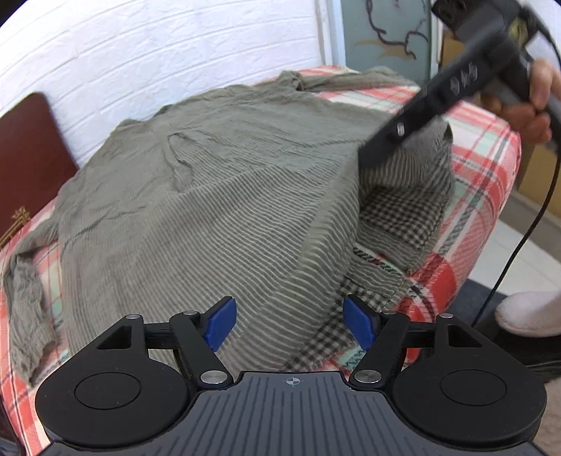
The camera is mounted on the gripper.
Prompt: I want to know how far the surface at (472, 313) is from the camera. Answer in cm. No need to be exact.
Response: 26 cm

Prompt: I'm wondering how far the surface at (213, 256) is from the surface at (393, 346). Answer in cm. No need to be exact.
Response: 17 cm

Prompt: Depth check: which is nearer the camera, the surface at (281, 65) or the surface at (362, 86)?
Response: the surface at (362, 86)

